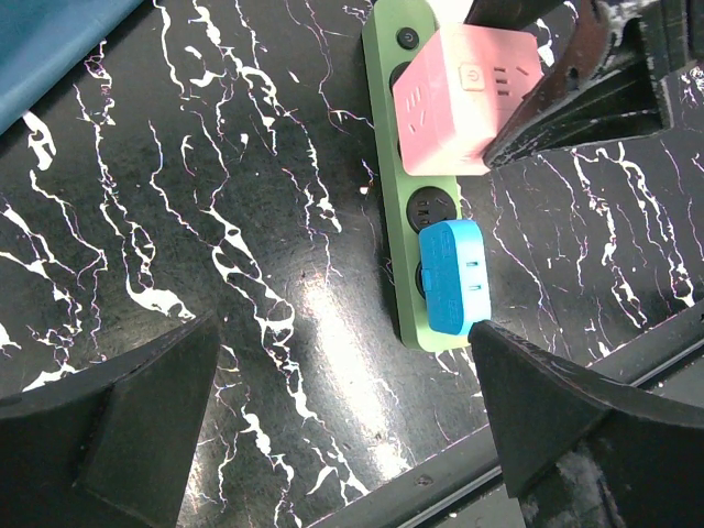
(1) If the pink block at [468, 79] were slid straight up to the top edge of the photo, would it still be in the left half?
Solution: no
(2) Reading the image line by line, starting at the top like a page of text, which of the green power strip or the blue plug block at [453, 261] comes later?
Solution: the blue plug block
